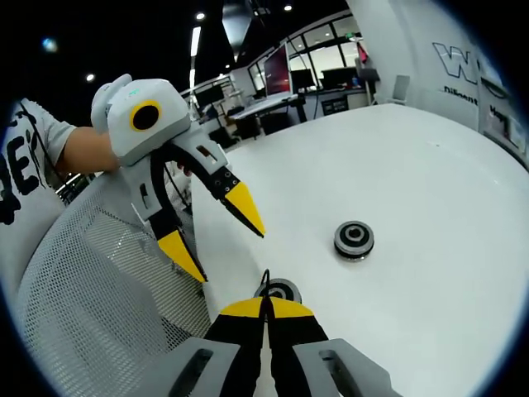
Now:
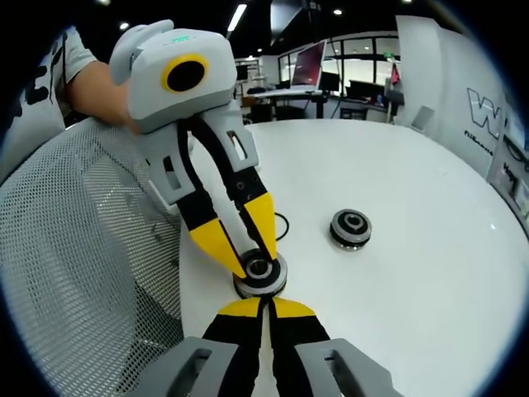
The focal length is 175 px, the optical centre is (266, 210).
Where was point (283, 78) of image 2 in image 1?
[258, 86]
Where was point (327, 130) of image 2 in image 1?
[312, 133]
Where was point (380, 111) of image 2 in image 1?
[359, 93]
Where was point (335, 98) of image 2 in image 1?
[312, 93]
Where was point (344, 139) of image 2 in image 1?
[331, 139]
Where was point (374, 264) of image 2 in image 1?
[382, 268]
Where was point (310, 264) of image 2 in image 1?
[321, 284]
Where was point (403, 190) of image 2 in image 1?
[400, 178]
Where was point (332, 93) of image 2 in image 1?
[309, 88]
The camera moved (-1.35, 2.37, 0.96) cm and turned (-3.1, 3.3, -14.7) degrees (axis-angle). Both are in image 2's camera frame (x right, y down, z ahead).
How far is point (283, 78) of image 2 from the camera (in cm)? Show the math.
In image 1: (258, 86)
Lens distortion: too large to triangulate
Depth ≈ 392.1 cm
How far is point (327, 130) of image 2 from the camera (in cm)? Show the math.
In image 1: (312, 133)
Lens distortion: too large to triangulate
Depth ≈ 47.0 cm
